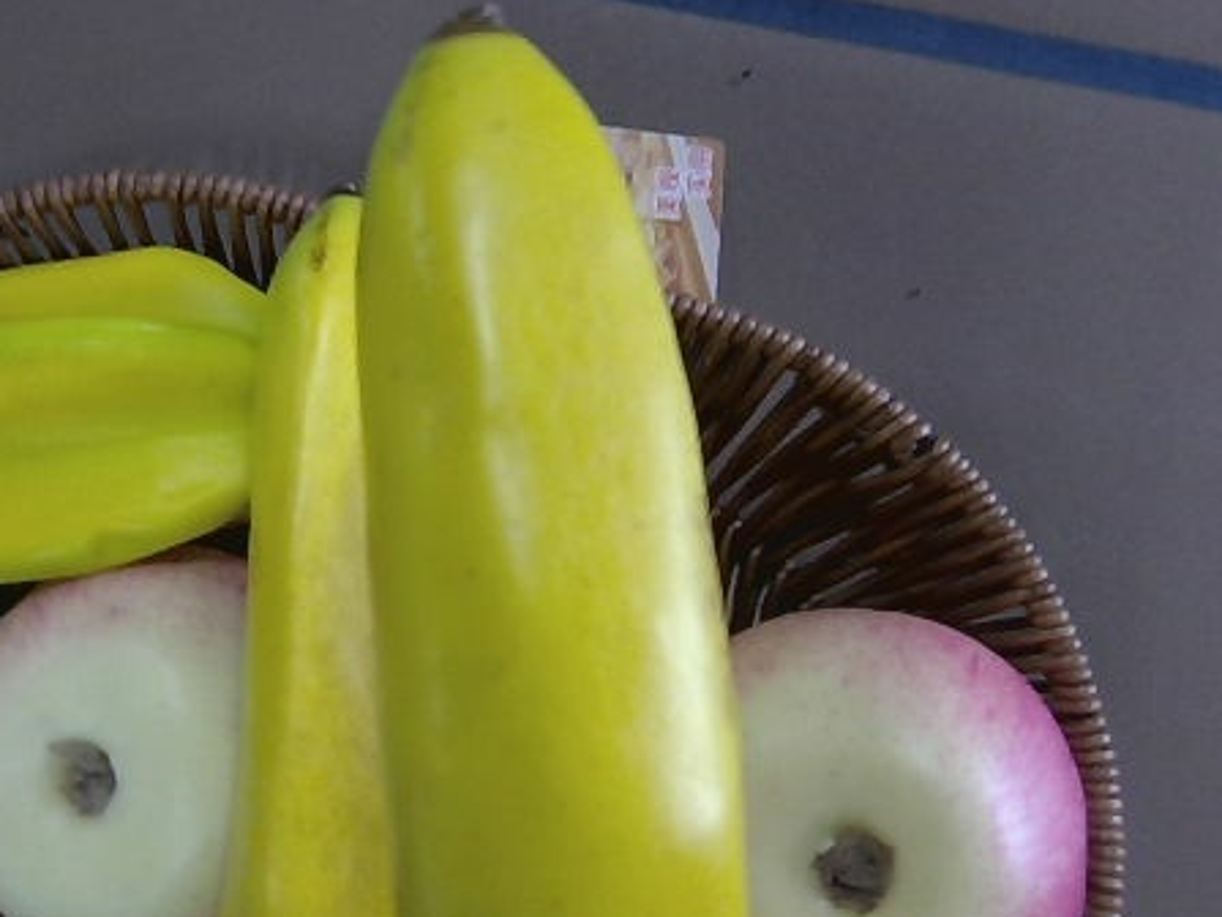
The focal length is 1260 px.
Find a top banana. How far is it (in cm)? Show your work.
Location: (563, 773)
Edges: (376, 591), (712, 561)
Size in the image = √((712 - 376)² + (591 - 561)²) = 337 px
True size ≈ 3.6 cm
Depth = focal length · true size / size in the image = 1260 · 3.6 / 337 = 13.5 cm
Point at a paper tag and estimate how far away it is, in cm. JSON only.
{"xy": [672, 173], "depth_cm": 29.8}
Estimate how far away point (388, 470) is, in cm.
13.4
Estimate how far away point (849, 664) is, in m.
0.22
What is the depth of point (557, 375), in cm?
12.7
